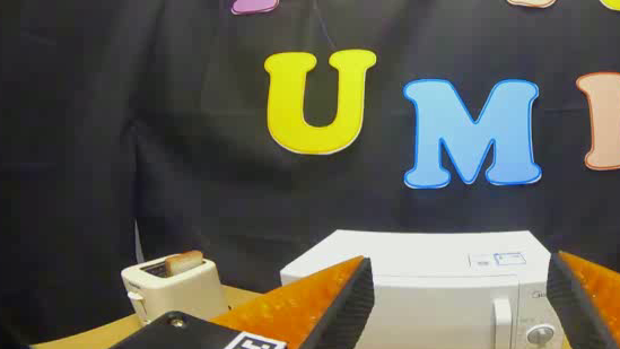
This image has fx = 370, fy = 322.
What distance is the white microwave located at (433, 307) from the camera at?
16.6 inches
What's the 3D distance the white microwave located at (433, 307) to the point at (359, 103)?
24.7 inches
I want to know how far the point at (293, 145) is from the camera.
37.9 inches
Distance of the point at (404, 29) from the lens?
34.3 inches
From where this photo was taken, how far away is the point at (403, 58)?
34.2 inches
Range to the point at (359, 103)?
35.6 inches
